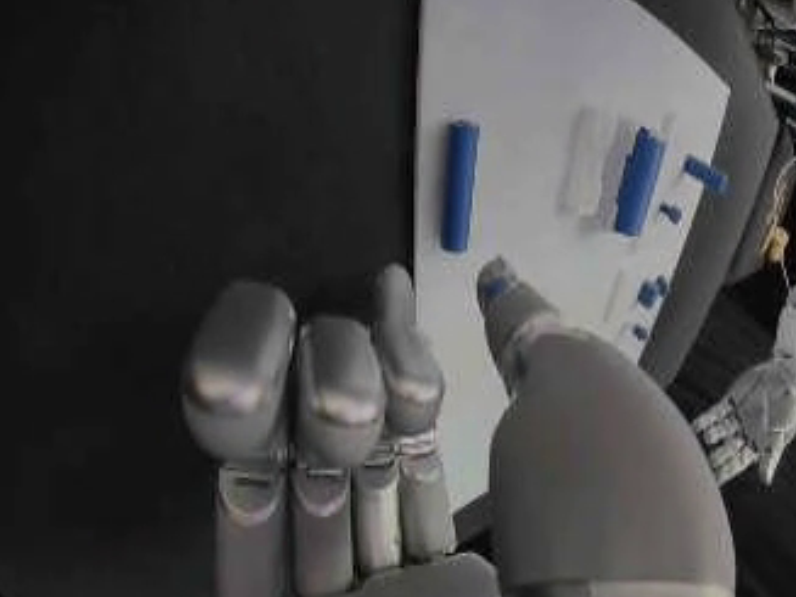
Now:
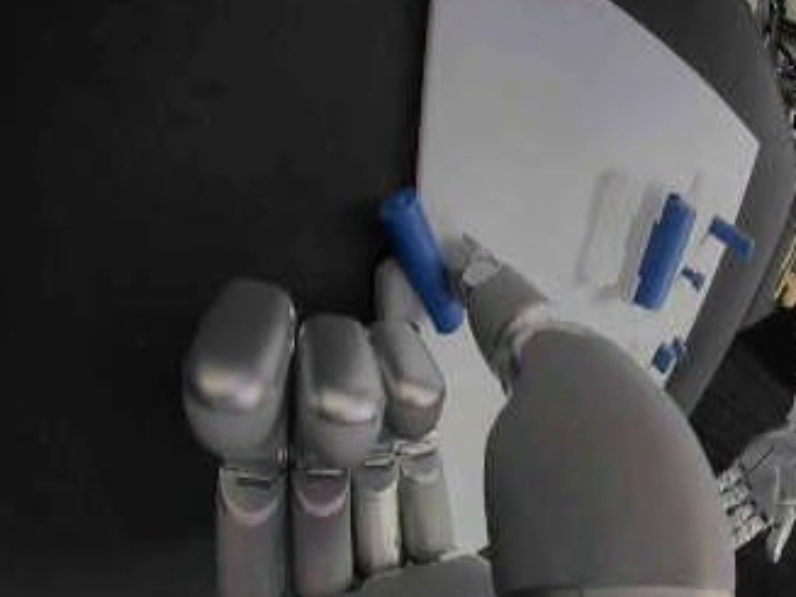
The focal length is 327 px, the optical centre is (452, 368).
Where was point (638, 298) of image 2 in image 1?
[618, 226]
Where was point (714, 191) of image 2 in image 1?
[687, 131]
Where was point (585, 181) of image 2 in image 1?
[564, 119]
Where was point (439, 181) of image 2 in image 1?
[439, 118]
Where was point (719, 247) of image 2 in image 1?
[697, 187]
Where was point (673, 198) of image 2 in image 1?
[643, 132]
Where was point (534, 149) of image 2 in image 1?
[518, 91]
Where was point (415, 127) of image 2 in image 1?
[418, 74]
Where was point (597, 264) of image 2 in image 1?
[578, 194]
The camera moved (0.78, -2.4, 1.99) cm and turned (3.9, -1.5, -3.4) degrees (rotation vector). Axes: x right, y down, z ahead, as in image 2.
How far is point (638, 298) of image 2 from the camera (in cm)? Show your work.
In image 1: (618, 226)
Lens distortion: too large to triangulate
Estimated depth ≈ 19.1 cm
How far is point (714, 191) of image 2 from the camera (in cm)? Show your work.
In image 1: (687, 131)
Lens distortion: too large to triangulate
Estimated depth ≈ 21.8 cm
